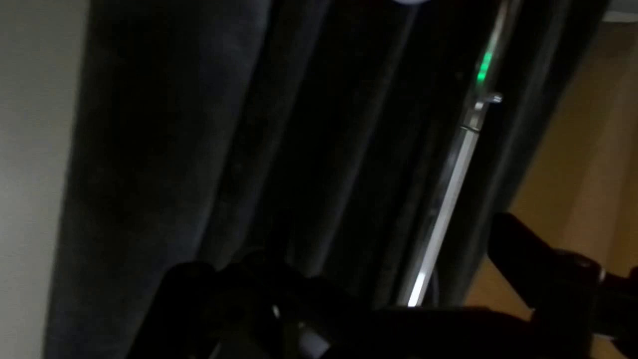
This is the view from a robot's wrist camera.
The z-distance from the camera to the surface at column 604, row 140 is 28.6 inches.
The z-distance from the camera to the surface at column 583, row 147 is 29.4 inches.
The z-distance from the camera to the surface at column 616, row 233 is 30.9 inches.
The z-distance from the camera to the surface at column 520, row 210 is 31.4 inches.
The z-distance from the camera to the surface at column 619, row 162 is 29.4 inches.
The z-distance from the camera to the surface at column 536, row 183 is 31.0 inches.
